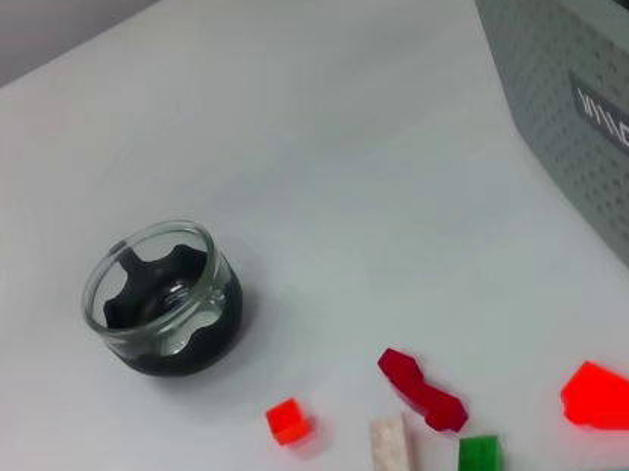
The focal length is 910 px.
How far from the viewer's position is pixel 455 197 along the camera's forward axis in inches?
18.86

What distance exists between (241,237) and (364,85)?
0.130 metres

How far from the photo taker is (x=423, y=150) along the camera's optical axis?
514 mm

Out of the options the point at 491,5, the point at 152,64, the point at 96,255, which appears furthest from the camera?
the point at 152,64

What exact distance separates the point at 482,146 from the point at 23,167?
350 millimetres

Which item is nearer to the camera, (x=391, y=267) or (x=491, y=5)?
(x=491, y=5)

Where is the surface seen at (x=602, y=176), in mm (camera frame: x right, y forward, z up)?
(114, 364, 23)

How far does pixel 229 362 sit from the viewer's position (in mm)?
464

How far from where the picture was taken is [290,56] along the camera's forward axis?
636 mm

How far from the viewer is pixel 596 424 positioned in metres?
0.356

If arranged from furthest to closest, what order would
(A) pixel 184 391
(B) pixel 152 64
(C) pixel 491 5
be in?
1. (B) pixel 152 64
2. (A) pixel 184 391
3. (C) pixel 491 5

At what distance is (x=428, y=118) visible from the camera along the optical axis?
53.2 cm

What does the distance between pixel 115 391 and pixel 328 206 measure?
0.499 feet

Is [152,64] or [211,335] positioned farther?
[152,64]

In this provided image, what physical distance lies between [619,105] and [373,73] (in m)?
0.285

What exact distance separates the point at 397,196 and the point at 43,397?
222 millimetres

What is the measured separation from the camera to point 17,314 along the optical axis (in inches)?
22.19

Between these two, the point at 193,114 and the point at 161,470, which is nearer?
the point at 161,470

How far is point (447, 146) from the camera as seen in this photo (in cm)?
50.9

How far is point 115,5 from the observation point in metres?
0.794

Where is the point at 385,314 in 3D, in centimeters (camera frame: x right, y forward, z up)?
(3.5, 44.4, -3.8)

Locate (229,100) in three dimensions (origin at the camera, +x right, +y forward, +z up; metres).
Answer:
(-0.057, 0.628, 0.091)

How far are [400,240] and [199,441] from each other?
144mm
